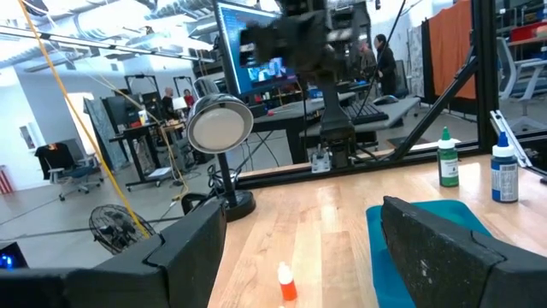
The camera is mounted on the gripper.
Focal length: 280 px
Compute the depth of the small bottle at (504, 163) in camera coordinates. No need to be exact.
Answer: In camera coordinates, the small bottle at (504, 163) has a depth of 45 cm.
